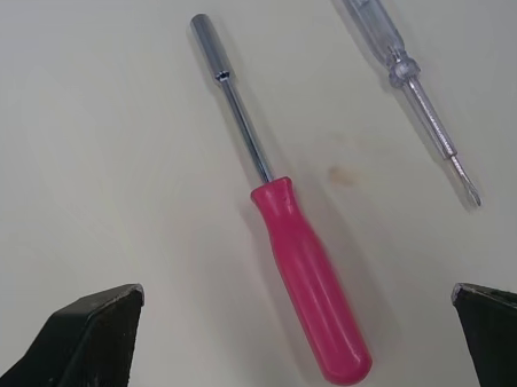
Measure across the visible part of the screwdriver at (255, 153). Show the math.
True span ~ 18.0 cm
Edges: (197, 14), (353, 382)
Span in the image = sqrt((353 - 197)**2 + (382 - 14)**2) = 400 px
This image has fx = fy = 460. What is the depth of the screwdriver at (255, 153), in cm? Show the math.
Depth = focal length * true span / span in the image = 460 * 18.0 / 400 = 20.7 cm
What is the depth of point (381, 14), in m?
0.205
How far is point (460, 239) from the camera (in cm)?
19.4
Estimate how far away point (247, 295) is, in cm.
20.9
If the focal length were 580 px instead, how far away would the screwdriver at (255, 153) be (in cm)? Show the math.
Depth = focal length * true span / span in the image = 580 * 18.0 / 400 = 26.1 cm
